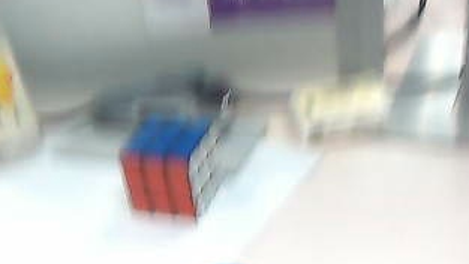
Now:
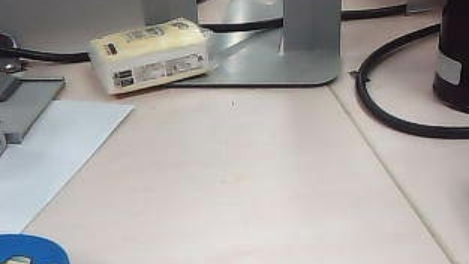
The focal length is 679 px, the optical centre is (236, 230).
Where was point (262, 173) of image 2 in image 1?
[426, 229]
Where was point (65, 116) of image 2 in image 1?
[267, 155]
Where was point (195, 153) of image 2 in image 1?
[371, 203]
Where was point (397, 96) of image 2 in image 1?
out of view
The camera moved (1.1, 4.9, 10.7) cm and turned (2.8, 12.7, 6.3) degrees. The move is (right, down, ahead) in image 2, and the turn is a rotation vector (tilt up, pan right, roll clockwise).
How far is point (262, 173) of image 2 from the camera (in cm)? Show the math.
Same point in image 1: (426, 229)
Lens distortion: small
With the camera's turn undone = (426, 229) rotated by (-2.8, -12.7, -6.3) degrees = (272, 250)
Shift in y = 250 − 173 = 77 px
Pixels from centre = 250 − 230 = 20 px
Depth = (focal length × move down − pixels from centre × move ahead) ÷ shift = (679 × 4.9 − 20 × 10.7) ÷ 77 = (3327.1 − 214) ÷ 77 = 3113.1 ÷ 77 = 40.4 cm
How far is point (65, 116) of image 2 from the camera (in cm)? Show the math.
Same point in image 1: (267, 155)
Lens distortion: small
With the camera's turn undone = (267, 155) rotated by (-2.8, -12.7, -6.3) degrees = (109, 193)
Shift in y = 193 − 116 = 77 px
Pixels from centre = 193 − 230 = -37 px
Depth = (focal length × move down − pixels from centre × move ahead) ÷ shift = (679 × 4.9 − (-37) × 10.7) ÷ 77 = (3327.1 − (-395.9)) ÷ 77 = 3723 ÷ 77 = 48.4 cm
